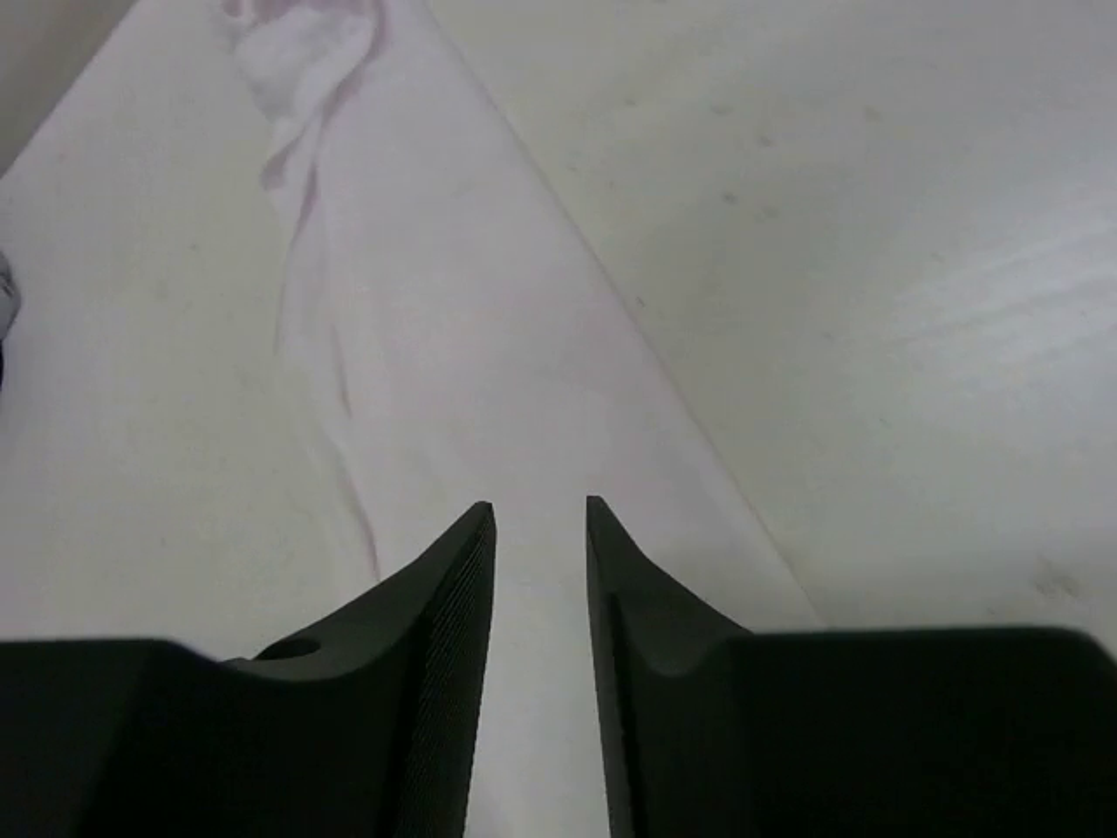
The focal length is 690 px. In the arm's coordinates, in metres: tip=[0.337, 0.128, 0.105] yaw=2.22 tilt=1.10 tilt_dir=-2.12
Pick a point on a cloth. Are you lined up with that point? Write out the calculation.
Cloth: pixel (437, 315)
Where the gripper would land if lowered vertically: (703, 507)
Error right in the image ≈ -0.112 m
Error up in the image ≈ 0.080 m
Image right, in the arm's axes = (cos(yaw), sin(yaw)) = (cos(2.22), sin(2.22)) = (-0.605, 0.797)
Image up, in the arm's axes = (-sin(yaw), cos(yaw)) = (-0.797, -0.605)
Move = error right * image right + error up * image up = -0.112 * (-0.605, 0.797) + 0.080 * (-0.797, -0.605) = (0.004, -0.138) m
New position = tip + move = (0.337, 0.128) + (0.004, -0.138) = (0.341, -0.010) m
Distance to move = sqrt(0.004^2 + (-0.138)^2) = 0.138 m
Lined up (within 0.02 m)? 0.138 >= 0.02, so no
